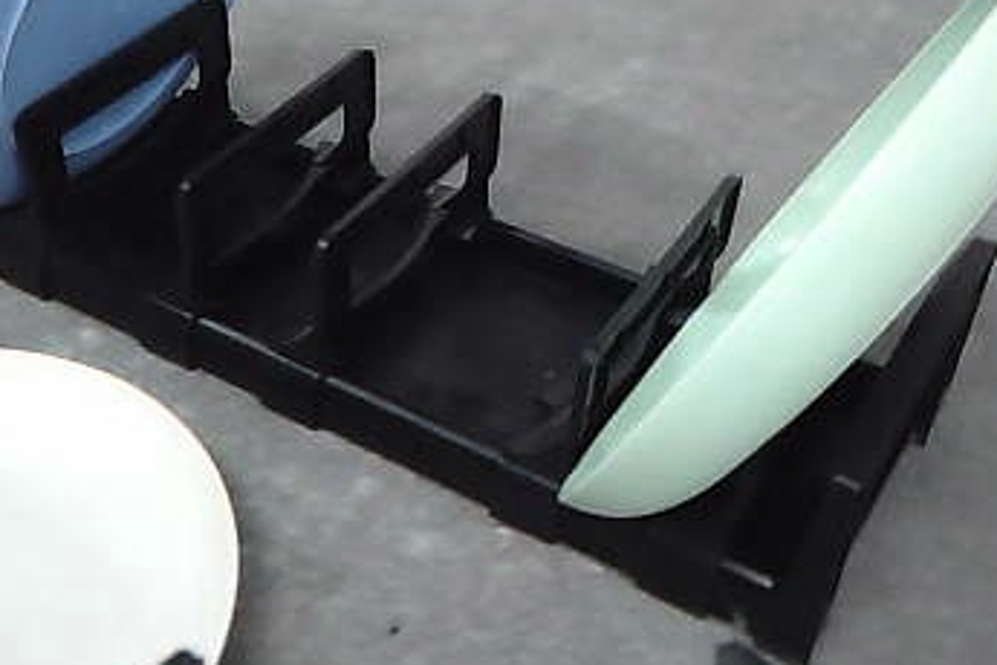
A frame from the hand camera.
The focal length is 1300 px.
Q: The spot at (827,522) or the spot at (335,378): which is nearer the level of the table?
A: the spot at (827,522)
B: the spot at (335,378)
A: B: the spot at (335,378)
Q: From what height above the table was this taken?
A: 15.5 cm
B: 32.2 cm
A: B: 32.2 cm
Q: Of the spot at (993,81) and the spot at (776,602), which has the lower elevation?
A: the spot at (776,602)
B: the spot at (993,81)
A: A: the spot at (776,602)
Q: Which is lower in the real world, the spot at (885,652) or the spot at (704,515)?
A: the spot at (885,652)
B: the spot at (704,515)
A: A: the spot at (885,652)
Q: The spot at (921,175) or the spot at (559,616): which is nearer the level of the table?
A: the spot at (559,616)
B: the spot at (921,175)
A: A: the spot at (559,616)
